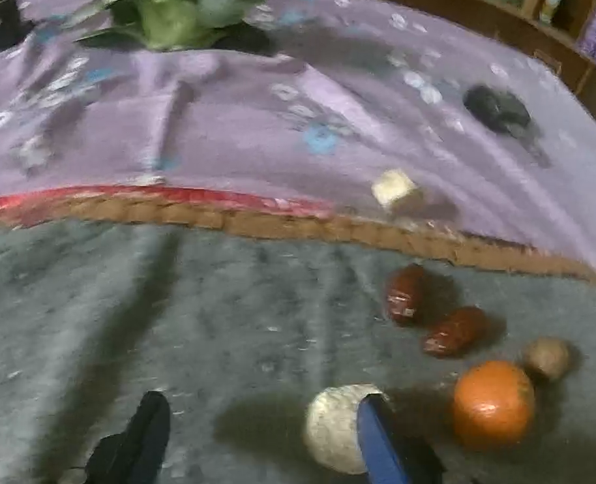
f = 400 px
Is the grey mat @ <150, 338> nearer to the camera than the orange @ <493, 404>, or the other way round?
the orange
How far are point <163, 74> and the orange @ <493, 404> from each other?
0.289 m
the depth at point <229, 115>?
0.245 m
